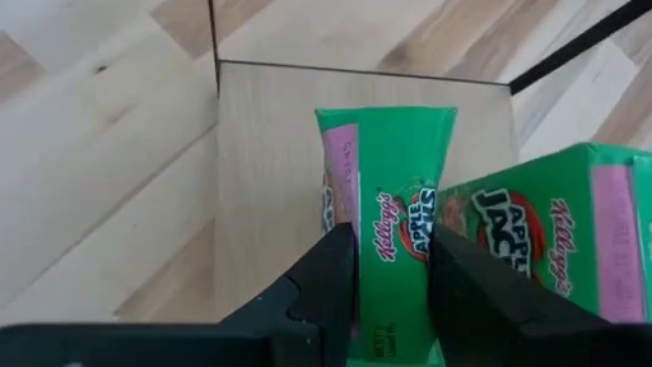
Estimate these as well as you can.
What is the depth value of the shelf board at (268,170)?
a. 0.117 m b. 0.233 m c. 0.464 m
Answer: b.
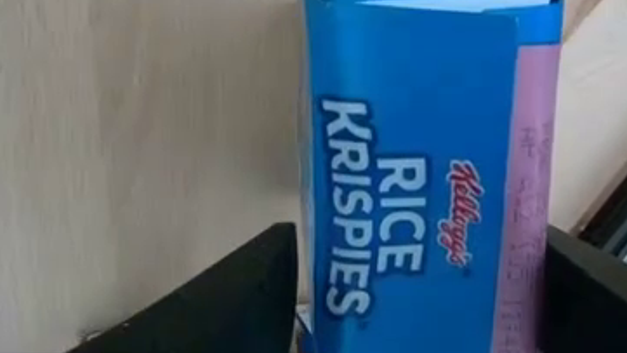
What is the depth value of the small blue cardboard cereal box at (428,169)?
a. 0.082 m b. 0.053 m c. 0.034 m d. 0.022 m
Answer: a.
